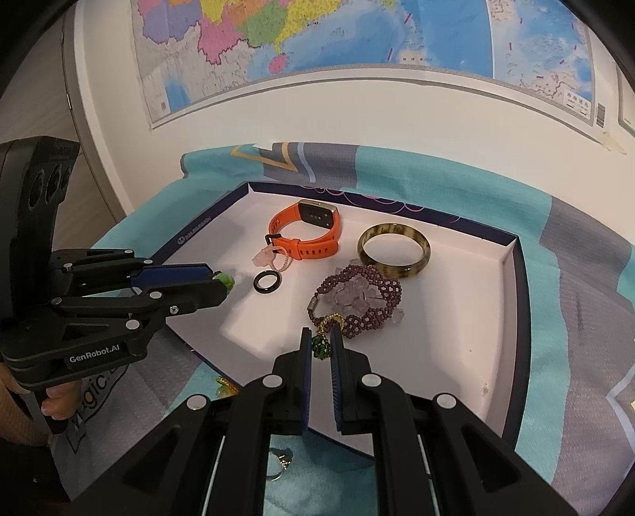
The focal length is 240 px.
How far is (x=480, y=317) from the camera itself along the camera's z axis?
143 mm

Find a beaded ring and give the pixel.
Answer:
(319, 347)

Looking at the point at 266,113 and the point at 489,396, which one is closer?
the point at 489,396

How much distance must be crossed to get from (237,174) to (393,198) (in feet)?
0.928

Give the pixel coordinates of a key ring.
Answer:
(282, 457)

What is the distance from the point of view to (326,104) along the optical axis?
0.266m

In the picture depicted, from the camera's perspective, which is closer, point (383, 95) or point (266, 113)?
point (383, 95)

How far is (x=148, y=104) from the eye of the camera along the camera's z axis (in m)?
0.424

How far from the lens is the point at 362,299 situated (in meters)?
0.149

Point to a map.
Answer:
(358, 35)

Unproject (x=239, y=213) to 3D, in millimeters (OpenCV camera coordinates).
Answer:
(-93, -72, 269)

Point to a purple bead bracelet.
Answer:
[358,296]

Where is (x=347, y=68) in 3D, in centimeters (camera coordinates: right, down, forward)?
(3.5, -25.1, 21.6)

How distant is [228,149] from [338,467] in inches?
18.70

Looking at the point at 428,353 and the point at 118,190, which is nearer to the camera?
the point at 428,353

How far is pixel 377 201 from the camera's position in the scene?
8.28 inches

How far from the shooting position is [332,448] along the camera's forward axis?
105mm

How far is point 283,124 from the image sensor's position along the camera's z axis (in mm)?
319

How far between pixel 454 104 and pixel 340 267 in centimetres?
22.4

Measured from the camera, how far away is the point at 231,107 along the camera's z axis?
0.336m
